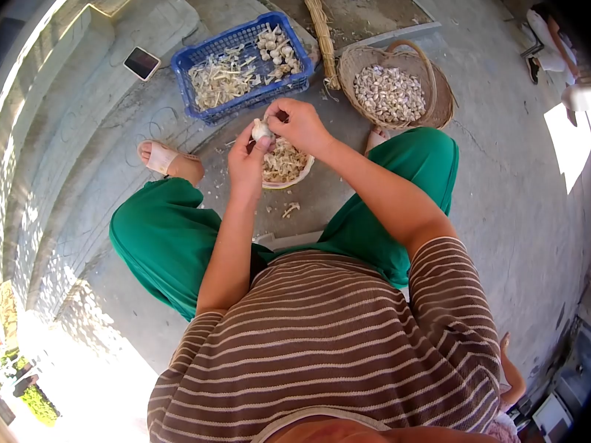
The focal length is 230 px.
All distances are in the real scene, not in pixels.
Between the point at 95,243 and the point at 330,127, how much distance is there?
46.01 inches

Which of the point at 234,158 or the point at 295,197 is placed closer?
the point at 234,158

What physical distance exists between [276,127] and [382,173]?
0.596 feet

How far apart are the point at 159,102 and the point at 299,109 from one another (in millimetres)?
663

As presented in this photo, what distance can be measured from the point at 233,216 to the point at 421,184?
1.044ft

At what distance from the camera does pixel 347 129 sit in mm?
799

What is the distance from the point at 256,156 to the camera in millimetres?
356

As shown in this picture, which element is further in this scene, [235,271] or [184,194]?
[184,194]

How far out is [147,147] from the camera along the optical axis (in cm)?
56.8

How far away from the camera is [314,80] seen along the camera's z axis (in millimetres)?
738

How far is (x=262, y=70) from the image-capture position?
612 millimetres

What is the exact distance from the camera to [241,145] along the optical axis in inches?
14.12

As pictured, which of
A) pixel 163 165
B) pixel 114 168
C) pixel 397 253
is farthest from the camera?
pixel 114 168

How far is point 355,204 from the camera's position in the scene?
18.54 inches

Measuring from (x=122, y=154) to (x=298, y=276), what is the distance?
2.777ft

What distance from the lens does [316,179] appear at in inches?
32.59

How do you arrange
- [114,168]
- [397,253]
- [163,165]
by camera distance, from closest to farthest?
[397,253], [163,165], [114,168]

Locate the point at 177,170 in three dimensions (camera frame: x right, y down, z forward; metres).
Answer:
(-0.359, -0.161, 0.621)

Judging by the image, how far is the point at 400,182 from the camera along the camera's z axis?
321mm

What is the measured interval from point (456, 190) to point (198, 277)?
3.487 ft

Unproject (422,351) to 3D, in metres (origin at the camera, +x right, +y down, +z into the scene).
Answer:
(0.126, 0.123, 0.169)

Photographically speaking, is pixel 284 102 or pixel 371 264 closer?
pixel 284 102

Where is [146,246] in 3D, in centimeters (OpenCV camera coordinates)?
(-24.3, 4.0, 31.4)
